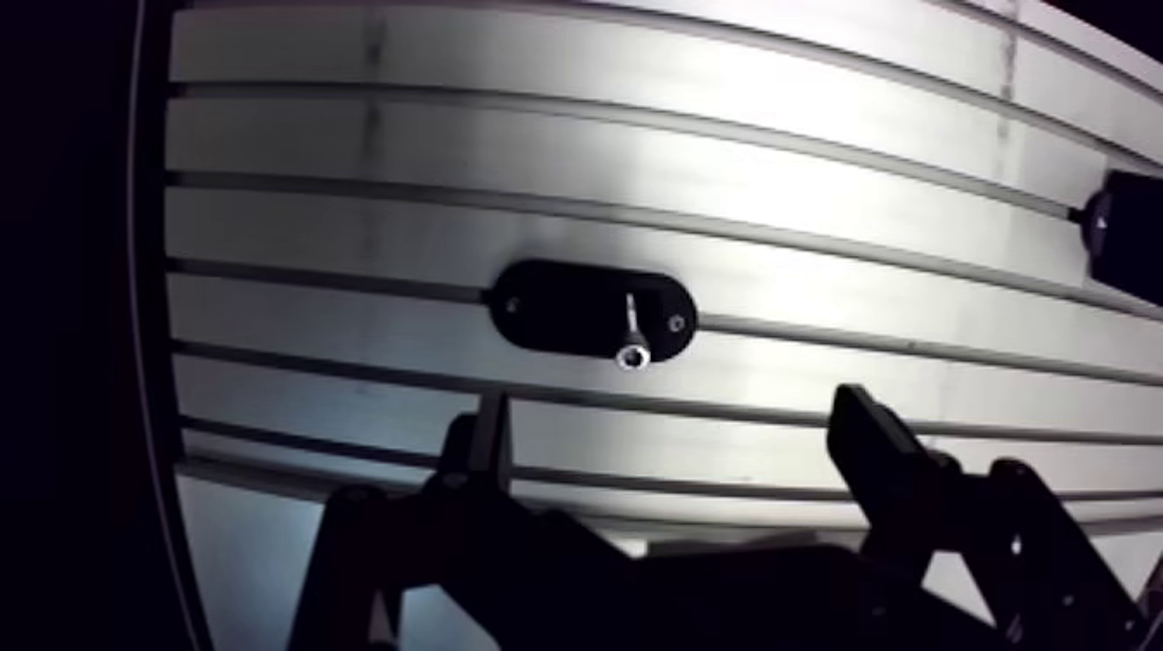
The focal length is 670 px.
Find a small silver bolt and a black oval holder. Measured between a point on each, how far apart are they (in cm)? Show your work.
Small silver bolt: at (636, 333), depth ≈ 29.8 cm
Black oval holder: at (551, 307), depth ≈ 32.1 cm
Offset in the image plane ≈ 4.0 cm
Depth offset = 32.1 - 29.8 = 2.3 cm
Straight-line distance = √(offset in the image plane² + depth offset²) = √(4.0² + 2.3²) = 4.6 cm
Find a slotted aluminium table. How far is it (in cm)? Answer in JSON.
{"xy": [381, 208], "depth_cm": 32.4}
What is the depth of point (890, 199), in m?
0.319
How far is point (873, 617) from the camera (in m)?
0.076
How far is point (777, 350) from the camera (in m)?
0.346
